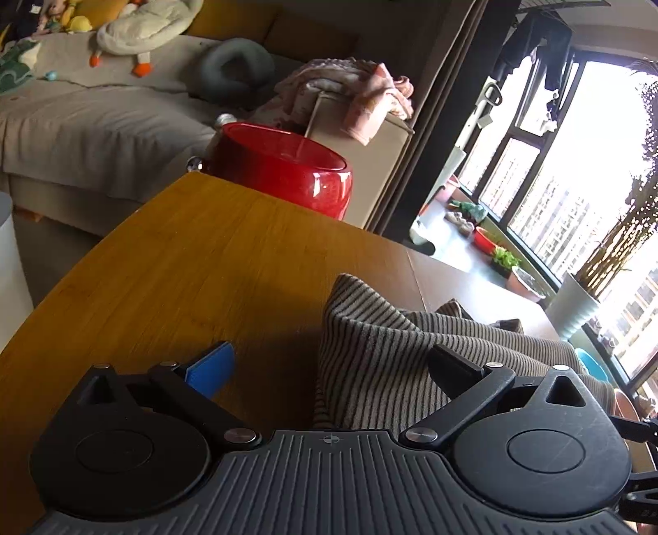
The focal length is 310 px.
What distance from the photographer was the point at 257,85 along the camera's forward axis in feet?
3.381

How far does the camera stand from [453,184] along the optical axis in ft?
10.818

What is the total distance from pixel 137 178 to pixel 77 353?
73.8 cm

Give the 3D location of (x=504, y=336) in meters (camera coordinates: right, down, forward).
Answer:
(0.124, 0.046, 0.190)

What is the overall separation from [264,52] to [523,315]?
125.3 centimetres

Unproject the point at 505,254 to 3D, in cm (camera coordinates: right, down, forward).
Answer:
(142.6, -14.1, 221.2)

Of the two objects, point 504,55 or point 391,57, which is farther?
point 504,55

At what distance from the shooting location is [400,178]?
0.970m

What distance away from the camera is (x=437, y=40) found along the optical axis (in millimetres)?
726

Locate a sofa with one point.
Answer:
(82,119)

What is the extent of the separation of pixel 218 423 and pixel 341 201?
445 millimetres

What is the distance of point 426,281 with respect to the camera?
1.056 feet

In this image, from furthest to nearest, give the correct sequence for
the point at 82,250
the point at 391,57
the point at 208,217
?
the point at 391,57, the point at 82,250, the point at 208,217

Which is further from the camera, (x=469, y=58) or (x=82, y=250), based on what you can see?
(x=469, y=58)

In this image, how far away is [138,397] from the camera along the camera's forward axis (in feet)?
0.262

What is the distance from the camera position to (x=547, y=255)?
2.148m

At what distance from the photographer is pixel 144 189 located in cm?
69.6

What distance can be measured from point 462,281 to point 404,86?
2.092 feet
